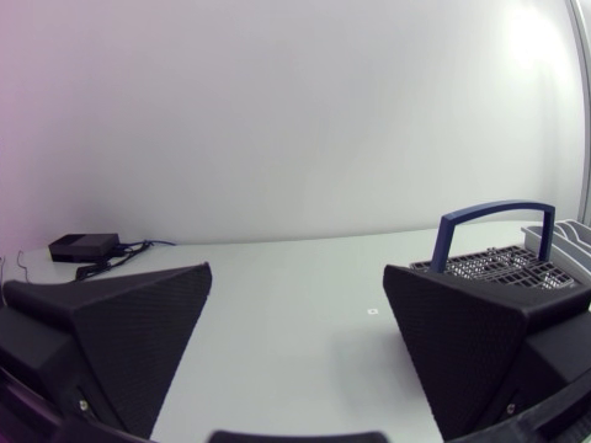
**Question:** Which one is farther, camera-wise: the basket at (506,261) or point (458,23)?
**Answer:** point (458,23)

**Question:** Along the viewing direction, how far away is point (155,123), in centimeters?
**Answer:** approx. 69.5 cm

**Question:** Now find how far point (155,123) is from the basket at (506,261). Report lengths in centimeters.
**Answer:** approx. 87.5 cm

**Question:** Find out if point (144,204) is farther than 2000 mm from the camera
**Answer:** no

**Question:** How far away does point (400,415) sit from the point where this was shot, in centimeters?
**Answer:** approx. 24.7 cm

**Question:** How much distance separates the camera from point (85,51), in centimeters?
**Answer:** approx. 59.0 cm

